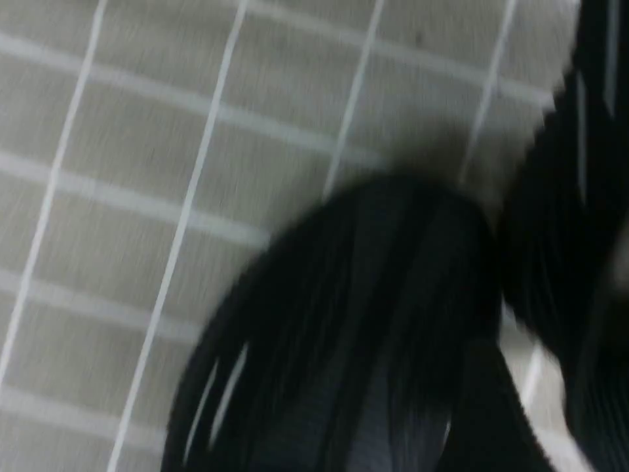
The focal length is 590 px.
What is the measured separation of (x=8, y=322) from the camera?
23.6 centimetres

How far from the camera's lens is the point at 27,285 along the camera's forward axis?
0.235 metres

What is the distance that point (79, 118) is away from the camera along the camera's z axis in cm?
23.4

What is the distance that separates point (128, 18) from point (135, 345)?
0.413 feet

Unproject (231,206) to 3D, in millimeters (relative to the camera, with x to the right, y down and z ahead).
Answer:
(-32, -12, 233)

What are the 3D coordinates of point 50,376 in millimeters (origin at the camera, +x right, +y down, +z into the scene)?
(-102, 54, 236)

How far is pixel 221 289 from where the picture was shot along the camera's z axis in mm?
235

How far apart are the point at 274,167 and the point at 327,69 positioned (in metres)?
0.043

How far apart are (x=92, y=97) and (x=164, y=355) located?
0.103 metres

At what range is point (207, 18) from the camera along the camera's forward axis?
0.233 meters

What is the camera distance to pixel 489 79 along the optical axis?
0.230 metres

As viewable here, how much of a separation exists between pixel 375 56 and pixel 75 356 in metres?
0.164

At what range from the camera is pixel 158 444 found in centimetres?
23.9

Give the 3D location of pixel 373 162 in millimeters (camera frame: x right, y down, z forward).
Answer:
(23, -29, 233)

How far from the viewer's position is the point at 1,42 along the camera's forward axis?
0.233 meters

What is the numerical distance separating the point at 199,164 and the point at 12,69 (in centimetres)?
7.8

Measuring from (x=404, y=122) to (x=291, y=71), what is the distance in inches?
1.90

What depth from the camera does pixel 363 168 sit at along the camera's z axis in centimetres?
23.3
